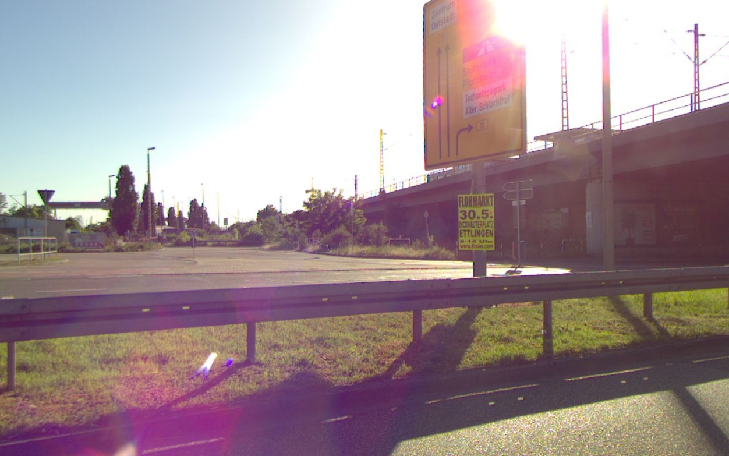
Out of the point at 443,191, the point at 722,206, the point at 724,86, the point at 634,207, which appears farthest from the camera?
the point at 443,191

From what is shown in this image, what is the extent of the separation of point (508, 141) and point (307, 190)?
55794 mm

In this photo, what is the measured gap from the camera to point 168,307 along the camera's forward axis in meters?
4.59

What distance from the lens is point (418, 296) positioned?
5968 millimetres

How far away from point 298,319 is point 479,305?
113 inches

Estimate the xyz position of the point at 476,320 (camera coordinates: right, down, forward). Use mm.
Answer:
(1423, 1135, 7444)

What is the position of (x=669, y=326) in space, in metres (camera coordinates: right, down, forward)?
(3.71, 1.15, 7.26)

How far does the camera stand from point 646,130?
30.4 meters

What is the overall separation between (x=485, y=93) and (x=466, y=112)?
495 millimetres

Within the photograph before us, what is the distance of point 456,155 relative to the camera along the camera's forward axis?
32.5 ft

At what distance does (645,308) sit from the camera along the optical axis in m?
8.28

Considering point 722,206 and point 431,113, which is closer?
point 431,113

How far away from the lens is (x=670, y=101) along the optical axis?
2890 cm

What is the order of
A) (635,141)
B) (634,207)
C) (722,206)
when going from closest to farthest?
(635,141)
(634,207)
(722,206)

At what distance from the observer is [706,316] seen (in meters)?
7.97

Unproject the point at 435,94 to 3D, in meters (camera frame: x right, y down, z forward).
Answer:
(1.26, -2.30, 10.41)

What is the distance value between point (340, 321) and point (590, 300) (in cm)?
465

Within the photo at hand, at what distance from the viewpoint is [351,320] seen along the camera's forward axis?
7304mm

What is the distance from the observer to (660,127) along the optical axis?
2953 cm

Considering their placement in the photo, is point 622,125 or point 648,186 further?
point 648,186

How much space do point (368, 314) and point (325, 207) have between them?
180 feet

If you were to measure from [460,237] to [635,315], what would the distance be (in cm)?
3231
